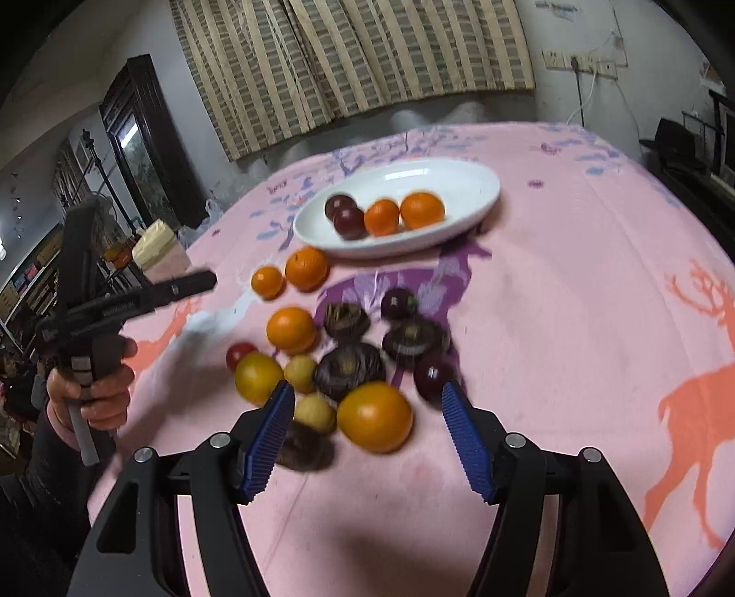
Operator: Depth to the surface at column 292, row 510, please. Tell me briefly.
Robot: Maybe 129 mm.
Operator: At what distance from the camera does the surface at column 257, row 133 appear? Tell me briefly.
Robot: 1040 mm, roughly.
Operator: am i right that the dark fruits at column 348, row 367 is further from camera than the surface at column 413, row 82
Robot: No.
Operator: From the camera, how far is the surface at column 403, row 420? Tell me briefly.
Robot: Approximately 132 mm.
Operator: Does the camera see the surface at column 440, row 106 from a shorter distance than the surface at column 446, row 492?
Robot: No.
Operator: What depth would a depth sensor at the camera report for the surface at column 415, row 142? Tell me briefly.
Robot: The surface at column 415, row 142 sits about 552 mm away.
Operator: How far would I have to move to get from the surface at column 257, row 133 to the surface at column 292, row 510 in a straight line? Tell me briefly.
Robot: Looks like 1392 mm.
Operator: How far is it from the dark fruits at column 348, row 367 over to the surface at column 446, row 492? Tell me briefly.
Robot: Close to 93 mm.
